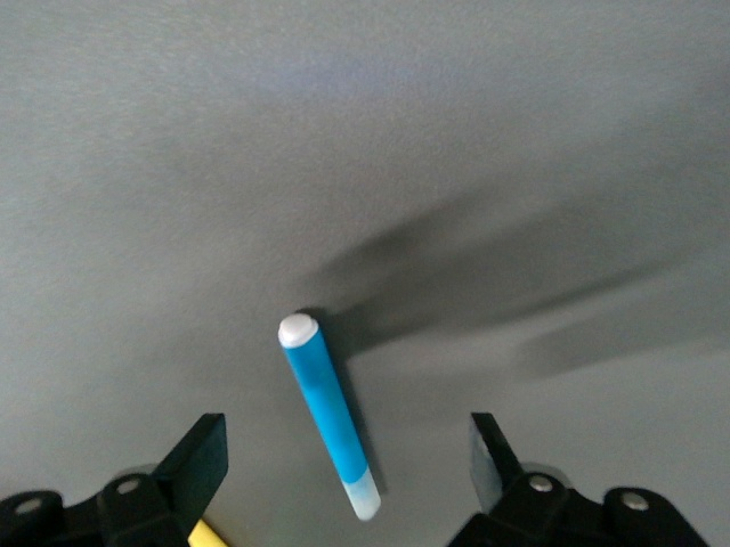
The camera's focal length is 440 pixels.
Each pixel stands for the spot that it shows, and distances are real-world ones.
point-to-point distance the spot at <80, 283>–the spot at <98, 417>: 9 centimeters
depth to the spot at <489, 514>: 9 centimeters
more remote of the spot at <38, 176> and the spot at <80, 283>: The spot at <80, 283>
deeper object, the spot at <98, 417> vs the spot at <558, 31>: The spot at <98, 417>
the spot at <608, 242> depth from viewpoint: 13 centimeters
d(the spot at <121, 347>, the spot at <608, 242>): 18 centimeters
depth reading for the spot at <121, 347>: 18 centimeters
3D distance between the spot at <38, 176> and the spot at <489, 514>: 16 centimeters
